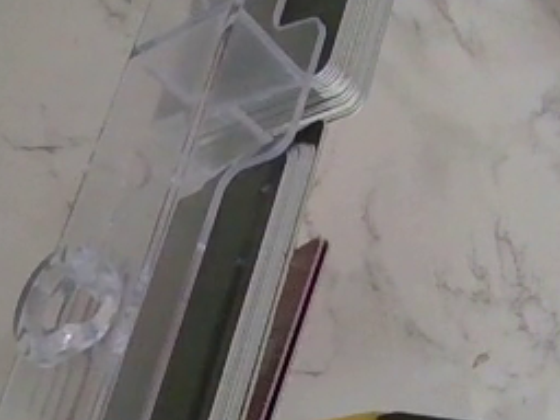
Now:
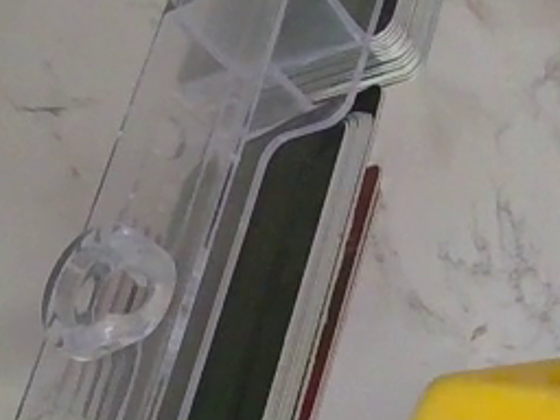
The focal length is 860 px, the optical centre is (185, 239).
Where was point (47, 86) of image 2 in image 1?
[42, 127]
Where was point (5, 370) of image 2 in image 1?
[4, 391]
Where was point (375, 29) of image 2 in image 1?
[314, 69]
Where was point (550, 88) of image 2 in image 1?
[548, 121]
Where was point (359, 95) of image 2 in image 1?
[304, 129]
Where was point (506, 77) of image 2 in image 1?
[501, 111]
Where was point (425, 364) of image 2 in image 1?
[425, 390]
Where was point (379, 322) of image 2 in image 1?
[376, 349]
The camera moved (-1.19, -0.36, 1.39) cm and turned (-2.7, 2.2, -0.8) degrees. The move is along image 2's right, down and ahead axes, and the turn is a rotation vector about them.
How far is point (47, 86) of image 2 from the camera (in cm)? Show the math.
Same point in image 1: (42, 127)
Lens distortion: small
Without the rotation = (42, 127) rotated by (2.7, -2.2, 0.8) degrees = (9, 82)
Parallax in x = 9 - 47 = -38 px
Pixels from centre = 9 - 185 = -176 px
Depth = (focal length * move right - pixels from centre * move ahead) / parallax = (860 * (-1.19) - (-176) * 1.39) / (-38) = (-1023.4 - (-244.64)) / (-38) = -778.76 / (-38) = 20.5 cm
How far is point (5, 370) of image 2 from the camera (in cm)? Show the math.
Same point in image 1: (4, 391)
Lens distortion: small
Without the rotation = (4, 391) rotated by (2.7, -2.2, 0.8) degrees = (-31, 348)
Parallax in x = -31 - 5 = -36 px
Pixels from centre = -31 - 185 = -216 px
Depth = (focal length * move right - pixels from centre * move ahead) / parallax = (860 * (-1.19) - (-216) * 1.39) / (-36) = (-1023.4 - (-300.24)) / (-36) = -723.16 / (-36) = 20.1 cm
